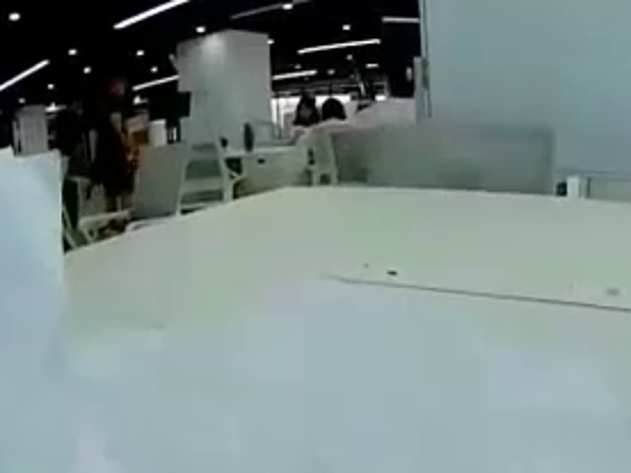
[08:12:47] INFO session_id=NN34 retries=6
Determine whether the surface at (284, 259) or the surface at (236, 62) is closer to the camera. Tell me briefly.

The surface at (284, 259) is closest.

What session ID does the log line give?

The session ID is NN34

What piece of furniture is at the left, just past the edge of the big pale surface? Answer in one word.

Chair

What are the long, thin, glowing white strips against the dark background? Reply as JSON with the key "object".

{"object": "ceiling lights"}

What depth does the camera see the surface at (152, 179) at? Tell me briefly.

The depth is 243.9 centimeters.

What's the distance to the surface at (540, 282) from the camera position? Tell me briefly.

The camera is 39.6 centimeters from the surface at (540, 282).

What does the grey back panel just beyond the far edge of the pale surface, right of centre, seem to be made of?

It seems to be made of a mesh-like fabric.

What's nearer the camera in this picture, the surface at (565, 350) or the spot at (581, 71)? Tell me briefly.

That would be the surface at (565, 350).

